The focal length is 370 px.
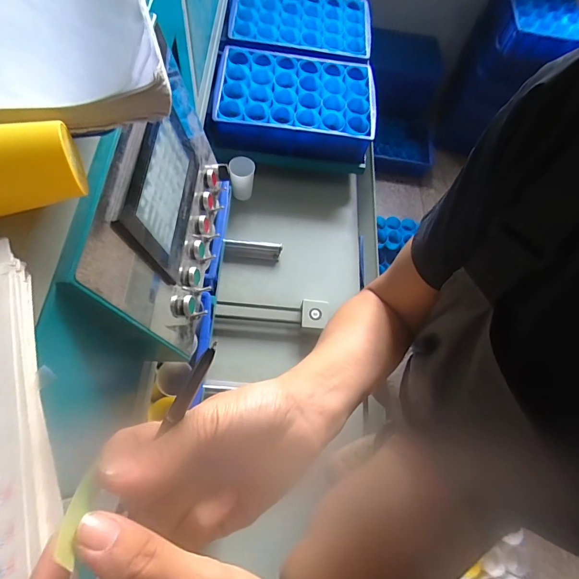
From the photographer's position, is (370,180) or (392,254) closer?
(370,180)

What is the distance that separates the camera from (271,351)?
33.52 inches

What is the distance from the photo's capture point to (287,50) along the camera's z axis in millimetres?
1040

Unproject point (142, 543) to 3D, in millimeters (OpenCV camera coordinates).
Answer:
(-59, 102, 150)

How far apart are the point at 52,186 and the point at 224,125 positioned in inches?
28.49

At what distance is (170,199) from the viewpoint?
46.5cm

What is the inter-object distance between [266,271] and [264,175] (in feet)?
0.850

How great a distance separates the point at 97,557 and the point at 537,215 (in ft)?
0.909

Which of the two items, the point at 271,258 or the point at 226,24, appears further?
the point at 226,24

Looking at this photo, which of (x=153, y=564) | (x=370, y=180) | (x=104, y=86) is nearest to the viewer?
(x=153, y=564)

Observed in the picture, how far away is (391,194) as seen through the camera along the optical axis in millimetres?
1825

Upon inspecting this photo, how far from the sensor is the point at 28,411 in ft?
0.655

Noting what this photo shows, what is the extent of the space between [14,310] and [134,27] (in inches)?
9.12

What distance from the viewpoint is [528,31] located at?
161.8 cm

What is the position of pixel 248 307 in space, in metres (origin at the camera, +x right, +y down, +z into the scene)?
(-0.094, 0.040, 0.854)

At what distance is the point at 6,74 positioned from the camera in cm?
27.7

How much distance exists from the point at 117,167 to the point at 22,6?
0.455 feet

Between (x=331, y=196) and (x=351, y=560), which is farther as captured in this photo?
(x=331, y=196)

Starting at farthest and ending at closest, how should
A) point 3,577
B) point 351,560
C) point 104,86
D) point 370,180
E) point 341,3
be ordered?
point 341,3
point 370,180
point 351,560
point 104,86
point 3,577

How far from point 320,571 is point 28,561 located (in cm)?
30.5

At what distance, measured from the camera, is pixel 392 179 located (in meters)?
1.845

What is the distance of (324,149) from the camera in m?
0.977

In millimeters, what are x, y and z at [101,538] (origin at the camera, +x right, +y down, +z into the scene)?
(-74, 98, 146)
